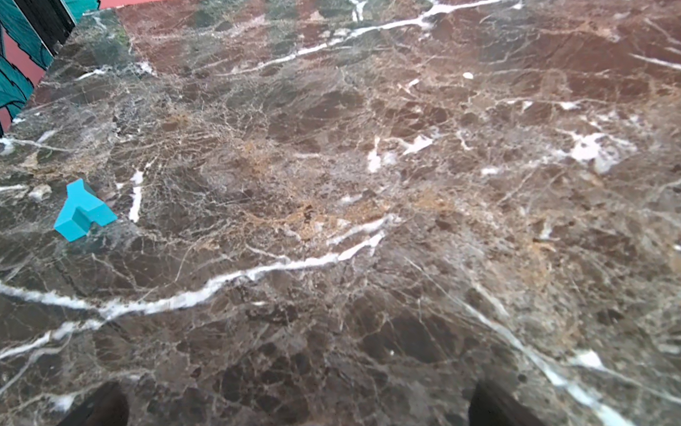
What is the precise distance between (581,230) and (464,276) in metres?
0.06

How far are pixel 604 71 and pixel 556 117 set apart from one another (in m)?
0.06

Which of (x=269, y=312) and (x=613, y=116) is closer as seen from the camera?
(x=269, y=312)

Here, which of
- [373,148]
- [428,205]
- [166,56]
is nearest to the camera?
[428,205]

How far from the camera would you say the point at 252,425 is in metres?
0.14

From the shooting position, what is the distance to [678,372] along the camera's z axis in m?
0.15

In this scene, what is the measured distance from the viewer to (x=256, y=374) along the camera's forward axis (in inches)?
6.06

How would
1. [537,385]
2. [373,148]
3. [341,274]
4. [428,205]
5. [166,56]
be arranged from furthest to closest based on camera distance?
[166,56], [373,148], [428,205], [341,274], [537,385]

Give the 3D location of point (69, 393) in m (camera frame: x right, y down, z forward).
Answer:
(-0.124, 0.077, 0.149)

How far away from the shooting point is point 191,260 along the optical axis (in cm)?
18.4

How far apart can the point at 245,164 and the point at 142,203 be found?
68 mm

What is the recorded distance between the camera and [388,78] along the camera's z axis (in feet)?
0.86

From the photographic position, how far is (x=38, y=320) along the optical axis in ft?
0.55

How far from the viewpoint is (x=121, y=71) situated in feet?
0.95

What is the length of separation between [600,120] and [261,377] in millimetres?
233

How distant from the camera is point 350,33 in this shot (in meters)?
0.30

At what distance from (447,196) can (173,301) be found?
154 mm

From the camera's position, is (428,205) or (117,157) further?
(117,157)

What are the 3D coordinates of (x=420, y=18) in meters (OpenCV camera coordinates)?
(0.065, -0.154, 0.302)

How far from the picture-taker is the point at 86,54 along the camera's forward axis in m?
0.31

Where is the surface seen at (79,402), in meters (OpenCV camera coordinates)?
(-0.118, 0.080, 0.147)

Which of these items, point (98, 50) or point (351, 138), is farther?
point (98, 50)

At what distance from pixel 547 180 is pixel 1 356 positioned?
295mm
